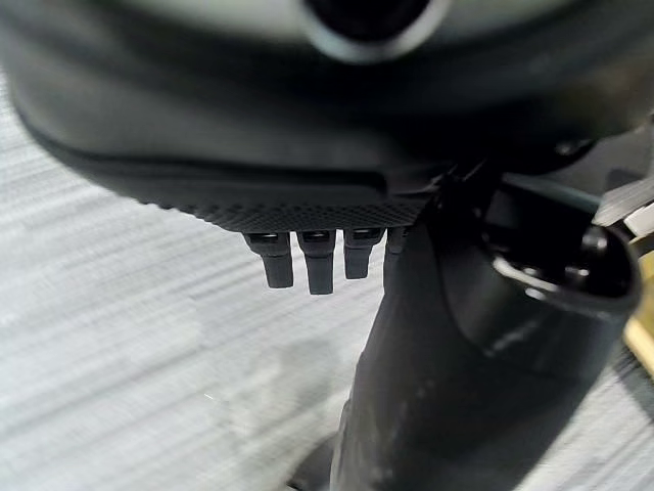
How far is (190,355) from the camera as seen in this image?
1.720 ft

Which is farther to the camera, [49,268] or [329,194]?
[49,268]

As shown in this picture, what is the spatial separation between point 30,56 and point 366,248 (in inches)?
3.92

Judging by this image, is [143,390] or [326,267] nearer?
[326,267]

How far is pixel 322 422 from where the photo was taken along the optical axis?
51.1 cm

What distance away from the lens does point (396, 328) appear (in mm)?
73

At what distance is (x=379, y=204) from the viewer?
0.256ft

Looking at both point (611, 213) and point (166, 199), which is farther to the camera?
point (611, 213)

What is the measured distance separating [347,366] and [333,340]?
52 millimetres

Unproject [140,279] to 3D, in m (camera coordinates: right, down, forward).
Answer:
(-0.360, 0.039, 0.558)

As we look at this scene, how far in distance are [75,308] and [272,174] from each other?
2.117ft

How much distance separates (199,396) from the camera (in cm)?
50.3

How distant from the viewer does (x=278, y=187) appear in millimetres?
68

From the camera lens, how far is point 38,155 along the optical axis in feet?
2.049

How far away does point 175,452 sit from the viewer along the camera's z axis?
1.549 feet

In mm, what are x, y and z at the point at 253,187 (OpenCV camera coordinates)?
(-19, -15, 68)

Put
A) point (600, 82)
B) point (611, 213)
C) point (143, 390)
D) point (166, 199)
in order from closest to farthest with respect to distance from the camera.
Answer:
1. point (600, 82)
2. point (166, 199)
3. point (143, 390)
4. point (611, 213)

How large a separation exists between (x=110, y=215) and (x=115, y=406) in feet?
1.132

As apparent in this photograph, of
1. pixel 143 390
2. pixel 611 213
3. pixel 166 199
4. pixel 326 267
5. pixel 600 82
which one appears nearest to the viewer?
pixel 600 82

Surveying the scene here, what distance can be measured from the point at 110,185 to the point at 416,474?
90mm

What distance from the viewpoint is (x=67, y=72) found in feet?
0.146

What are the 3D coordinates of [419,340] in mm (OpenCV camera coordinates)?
(16, 17, 65)

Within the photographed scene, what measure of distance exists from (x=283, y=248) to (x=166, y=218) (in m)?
0.575
